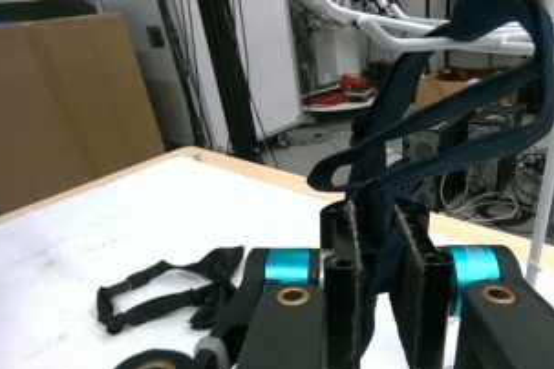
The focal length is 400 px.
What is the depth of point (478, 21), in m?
0.10
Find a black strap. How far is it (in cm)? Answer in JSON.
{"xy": [214, 269], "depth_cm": 36.6}
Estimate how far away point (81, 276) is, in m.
0.41
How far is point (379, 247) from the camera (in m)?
0.10
